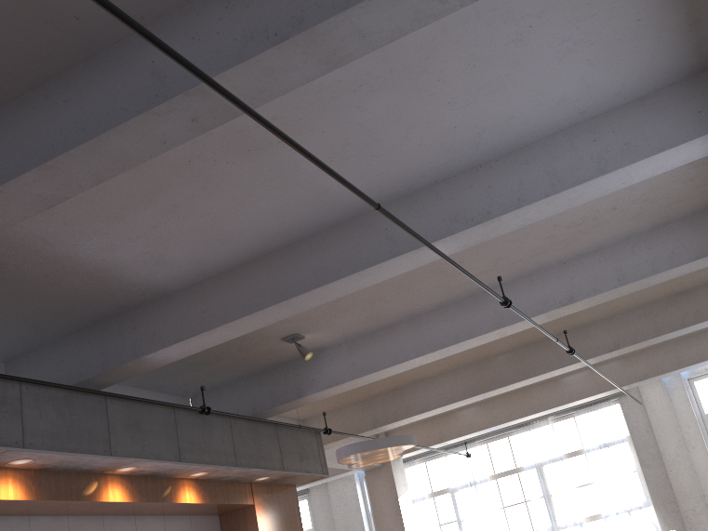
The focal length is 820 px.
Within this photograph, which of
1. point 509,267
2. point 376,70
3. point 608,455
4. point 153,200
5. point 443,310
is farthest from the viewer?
point 608,455

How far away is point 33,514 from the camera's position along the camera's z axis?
808 centimetres

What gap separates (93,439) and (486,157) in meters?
4.38

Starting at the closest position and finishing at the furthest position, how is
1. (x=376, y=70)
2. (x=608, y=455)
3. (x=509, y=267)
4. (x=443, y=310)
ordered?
(x=376, y=70) < (x=509, y=267) < (x=443, y=310) < (x=608, y=455)

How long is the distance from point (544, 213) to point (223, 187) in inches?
99.6

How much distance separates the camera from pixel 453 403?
12.3 metres

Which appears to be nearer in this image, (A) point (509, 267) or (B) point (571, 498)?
(A) point (509, 267)

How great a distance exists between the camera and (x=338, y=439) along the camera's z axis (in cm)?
1307

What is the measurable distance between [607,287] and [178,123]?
227 inches

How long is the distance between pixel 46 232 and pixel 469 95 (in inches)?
129

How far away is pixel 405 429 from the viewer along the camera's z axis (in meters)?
15.7

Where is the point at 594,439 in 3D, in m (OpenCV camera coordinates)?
(4.96, 3.58, 16.58)

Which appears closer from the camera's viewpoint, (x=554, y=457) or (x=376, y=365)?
(x=376, y=365)

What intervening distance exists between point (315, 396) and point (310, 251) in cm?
357

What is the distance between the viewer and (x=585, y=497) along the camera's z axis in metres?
16.5

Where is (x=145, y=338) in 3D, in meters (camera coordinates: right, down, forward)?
(-1.92, 0.67, 7.78)

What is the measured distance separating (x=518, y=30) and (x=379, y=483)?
11782 millimetres

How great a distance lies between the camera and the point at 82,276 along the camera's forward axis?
712 cm

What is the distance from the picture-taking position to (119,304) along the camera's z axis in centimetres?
779

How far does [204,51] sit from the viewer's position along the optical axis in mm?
4298

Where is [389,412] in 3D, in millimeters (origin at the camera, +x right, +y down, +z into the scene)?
(555, 2289, 12777)

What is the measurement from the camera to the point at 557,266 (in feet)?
30.0

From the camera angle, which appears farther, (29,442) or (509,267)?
(509,267)
